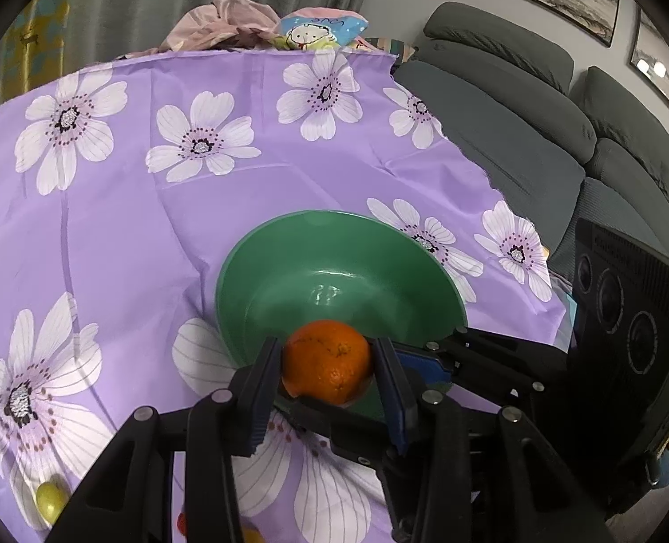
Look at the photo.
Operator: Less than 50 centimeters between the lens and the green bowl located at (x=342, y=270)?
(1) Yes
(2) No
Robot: 1
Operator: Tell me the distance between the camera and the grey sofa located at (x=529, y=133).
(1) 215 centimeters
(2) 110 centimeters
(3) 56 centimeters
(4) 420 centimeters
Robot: 3
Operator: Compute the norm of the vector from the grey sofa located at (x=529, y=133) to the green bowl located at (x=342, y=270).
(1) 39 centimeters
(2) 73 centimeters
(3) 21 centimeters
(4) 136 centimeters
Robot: 2
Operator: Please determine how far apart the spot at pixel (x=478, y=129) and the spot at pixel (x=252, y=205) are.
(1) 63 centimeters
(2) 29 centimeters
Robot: 1
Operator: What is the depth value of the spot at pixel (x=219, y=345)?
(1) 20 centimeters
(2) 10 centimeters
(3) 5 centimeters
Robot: 1
